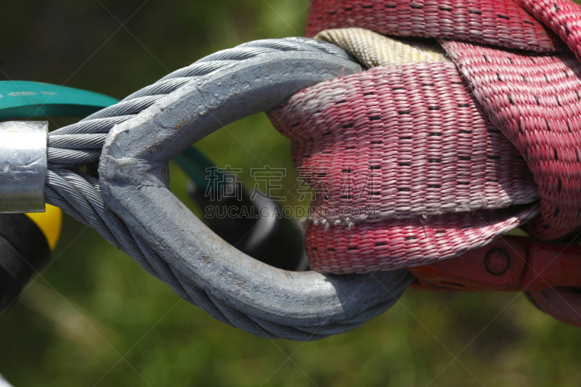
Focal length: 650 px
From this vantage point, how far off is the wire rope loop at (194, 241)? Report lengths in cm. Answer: about 21.6 cm
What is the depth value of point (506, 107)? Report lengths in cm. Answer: about 20.3 cm
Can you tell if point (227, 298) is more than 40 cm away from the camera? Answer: no
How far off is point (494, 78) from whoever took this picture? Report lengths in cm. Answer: about 20.6 cm
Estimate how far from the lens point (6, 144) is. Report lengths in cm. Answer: about 20.1 cm
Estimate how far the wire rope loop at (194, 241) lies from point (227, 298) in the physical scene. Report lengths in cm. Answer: about 2.2 cm
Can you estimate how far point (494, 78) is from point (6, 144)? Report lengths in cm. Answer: about 15.4 cm
